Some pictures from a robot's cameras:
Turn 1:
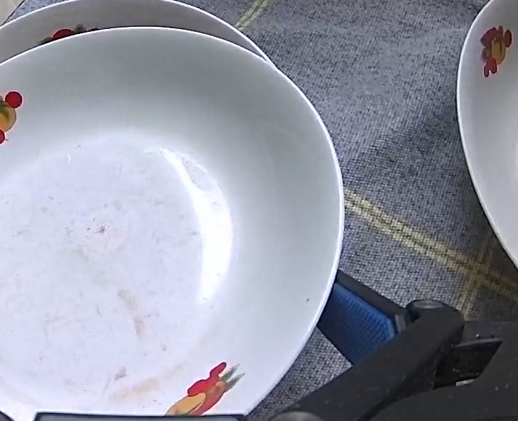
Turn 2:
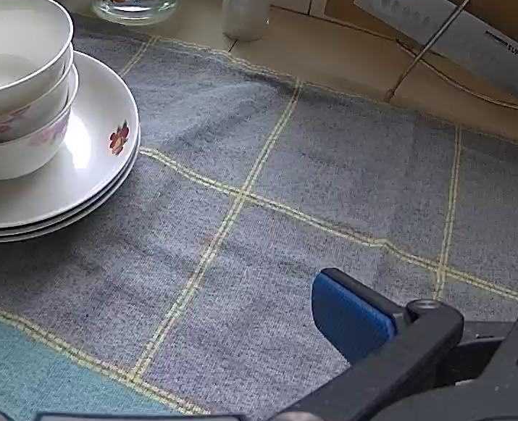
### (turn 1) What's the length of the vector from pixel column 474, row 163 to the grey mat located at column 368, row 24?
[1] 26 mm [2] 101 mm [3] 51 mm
2

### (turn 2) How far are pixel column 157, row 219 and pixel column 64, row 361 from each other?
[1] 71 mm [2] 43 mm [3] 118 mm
3

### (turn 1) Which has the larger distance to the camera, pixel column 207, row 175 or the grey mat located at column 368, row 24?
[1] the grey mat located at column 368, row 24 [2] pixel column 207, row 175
1

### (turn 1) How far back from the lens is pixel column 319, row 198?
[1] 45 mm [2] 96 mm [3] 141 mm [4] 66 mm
3

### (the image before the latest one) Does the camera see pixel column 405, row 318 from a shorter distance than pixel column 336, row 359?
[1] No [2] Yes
2

